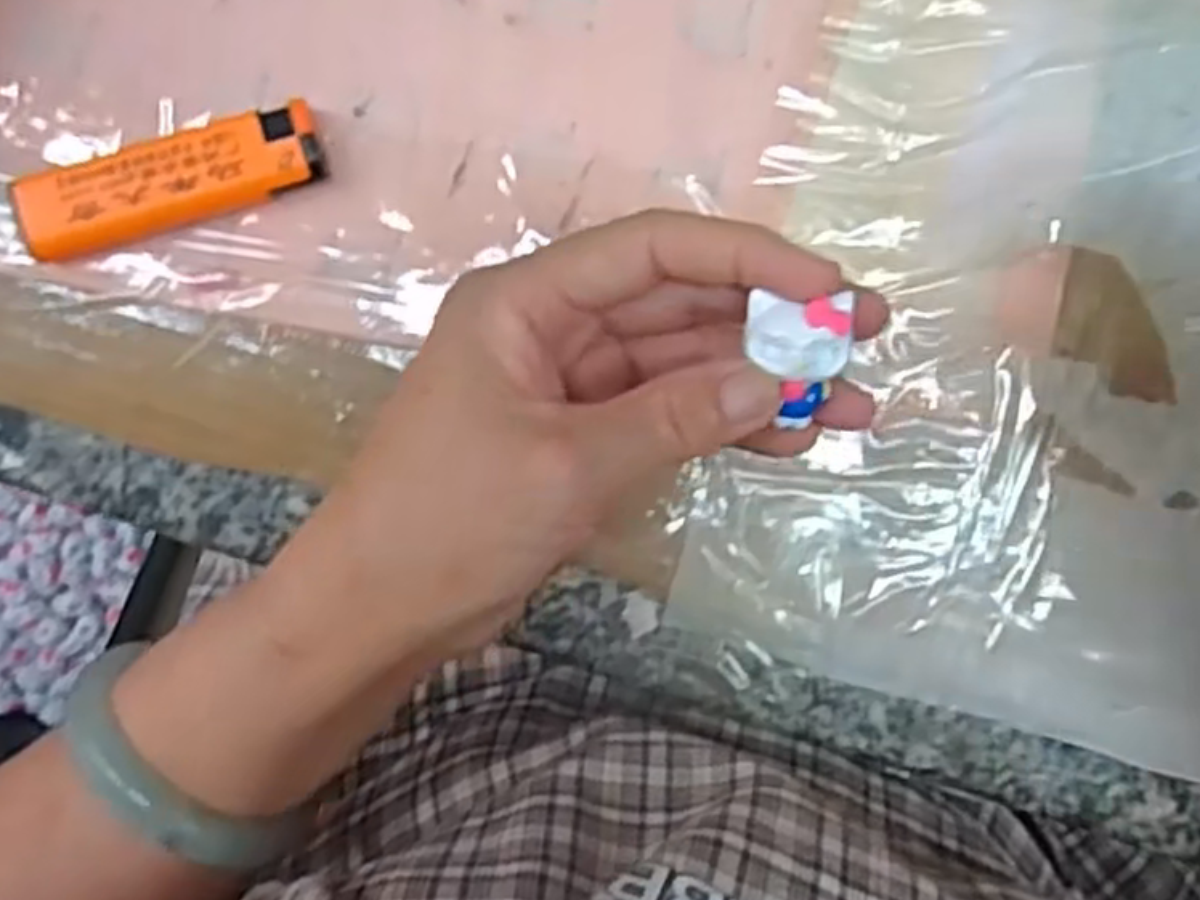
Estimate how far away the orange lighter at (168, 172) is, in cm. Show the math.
Edges: (18, 229), (321, 139)
Physical span ≈ 8.7 cm
Span in the image = √((321 − 18)² + (229 − 139)²) = 316 px
Focal length ≈ 1130 px
Depth = focal length × physical span ÷ span in the image = 1130 × 8.7 ÷ 316 = 31.1 cm
